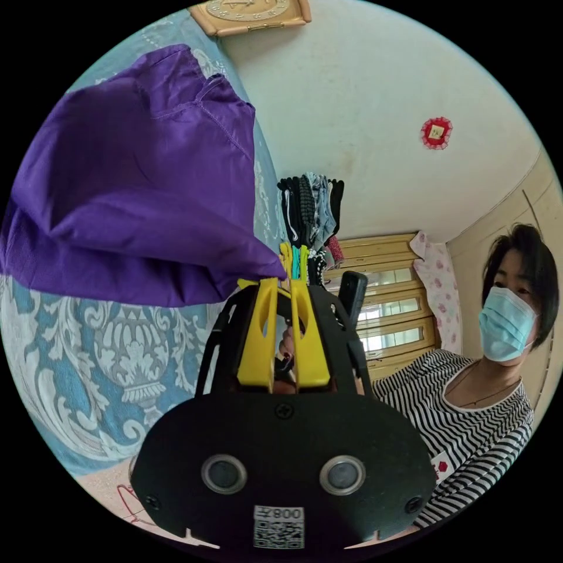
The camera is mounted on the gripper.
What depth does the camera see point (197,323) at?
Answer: 19.3 centimetres
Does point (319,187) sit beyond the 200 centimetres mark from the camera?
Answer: No
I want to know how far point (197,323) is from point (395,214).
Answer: 206.4 centimetres
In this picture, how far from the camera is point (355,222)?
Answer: 168.0 centimetres
